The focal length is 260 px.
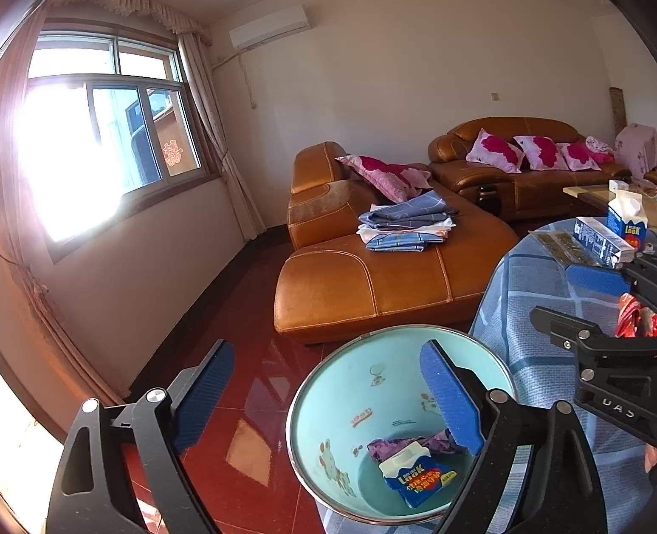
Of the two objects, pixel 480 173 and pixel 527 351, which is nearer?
pixel 527 351

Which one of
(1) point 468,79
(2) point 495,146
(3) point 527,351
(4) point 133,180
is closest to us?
(3) point 527,351

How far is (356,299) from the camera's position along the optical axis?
85.2 centimetres

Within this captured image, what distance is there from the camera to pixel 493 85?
6.120ft

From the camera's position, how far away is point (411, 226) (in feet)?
3.172

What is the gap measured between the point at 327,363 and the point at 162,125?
102.66 inches

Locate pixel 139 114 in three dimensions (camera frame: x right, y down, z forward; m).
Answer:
(-1.421, -1.161, 1.331)

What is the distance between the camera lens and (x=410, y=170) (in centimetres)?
175.9

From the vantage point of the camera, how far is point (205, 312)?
5.748 feet

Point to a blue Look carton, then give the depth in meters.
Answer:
(418, 476), 0.244 meters

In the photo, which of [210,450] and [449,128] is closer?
[210,450]

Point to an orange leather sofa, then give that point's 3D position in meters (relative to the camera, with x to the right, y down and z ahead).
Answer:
[390, 273], at (0.209, 0.022, 0.868)

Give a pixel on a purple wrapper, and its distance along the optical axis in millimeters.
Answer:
(411, 445), 307 millimeters

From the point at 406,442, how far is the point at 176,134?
272.1 centimetres

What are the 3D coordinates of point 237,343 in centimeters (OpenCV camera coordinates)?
(-51.2, 42.4, 136.5)

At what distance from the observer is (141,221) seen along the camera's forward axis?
1302 millimetres

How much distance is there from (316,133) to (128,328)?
90.73 inches

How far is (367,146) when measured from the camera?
7.818ft

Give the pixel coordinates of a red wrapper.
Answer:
(636, 316)

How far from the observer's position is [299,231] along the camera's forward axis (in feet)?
4.050

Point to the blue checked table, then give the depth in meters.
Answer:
[534, 376], 0.165 meters

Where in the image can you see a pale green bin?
[326, 418]

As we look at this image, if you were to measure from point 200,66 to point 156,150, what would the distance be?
1.122m
